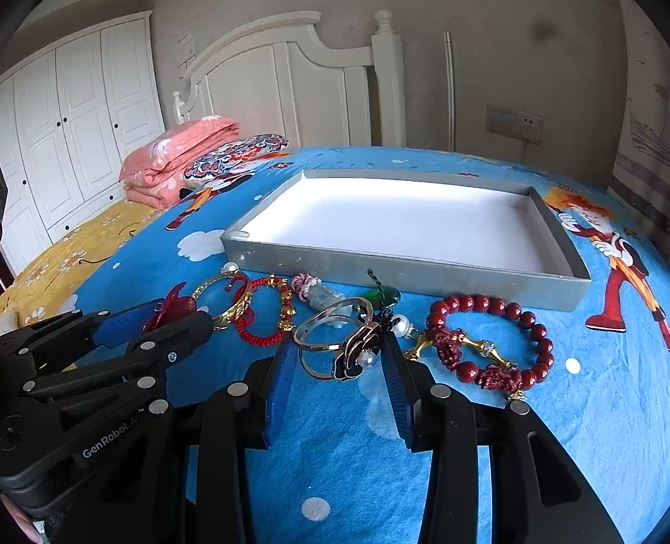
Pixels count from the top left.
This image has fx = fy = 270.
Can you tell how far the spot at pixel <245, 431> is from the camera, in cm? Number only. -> 6.4
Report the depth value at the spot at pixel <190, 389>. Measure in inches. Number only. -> 5.5
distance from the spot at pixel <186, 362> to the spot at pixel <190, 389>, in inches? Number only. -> 0.9
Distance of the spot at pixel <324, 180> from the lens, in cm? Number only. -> 33.3
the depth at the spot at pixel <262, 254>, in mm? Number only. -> 207
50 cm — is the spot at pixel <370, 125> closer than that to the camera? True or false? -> false
